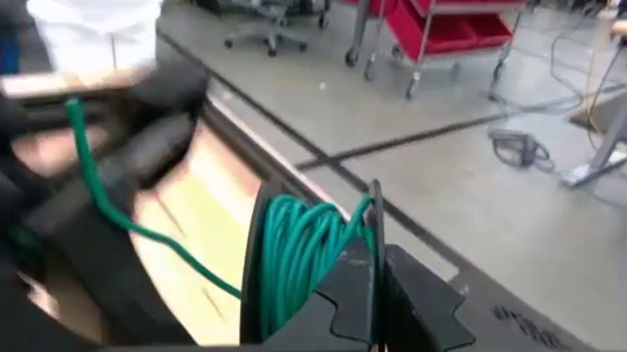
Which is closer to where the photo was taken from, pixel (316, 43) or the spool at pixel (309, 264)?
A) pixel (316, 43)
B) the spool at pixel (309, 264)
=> B)
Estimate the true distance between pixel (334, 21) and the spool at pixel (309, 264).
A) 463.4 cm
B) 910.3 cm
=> A)
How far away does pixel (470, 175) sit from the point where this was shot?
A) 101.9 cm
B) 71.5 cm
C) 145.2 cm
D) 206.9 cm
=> D)
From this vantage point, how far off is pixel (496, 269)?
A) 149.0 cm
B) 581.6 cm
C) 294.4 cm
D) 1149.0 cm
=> A)
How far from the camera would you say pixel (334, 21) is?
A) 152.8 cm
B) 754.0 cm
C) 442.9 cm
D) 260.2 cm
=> C)
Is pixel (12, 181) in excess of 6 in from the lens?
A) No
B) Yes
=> A)
